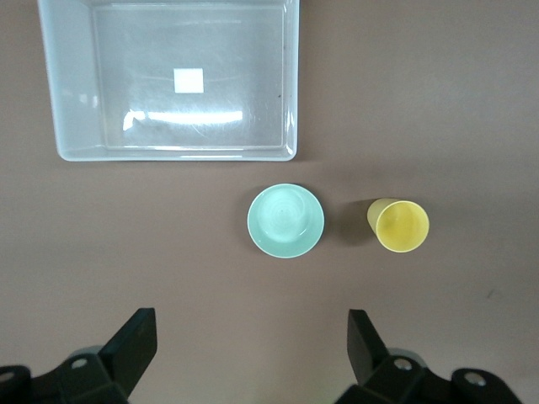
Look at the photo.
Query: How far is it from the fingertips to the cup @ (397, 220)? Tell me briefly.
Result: About 42.7 cm.
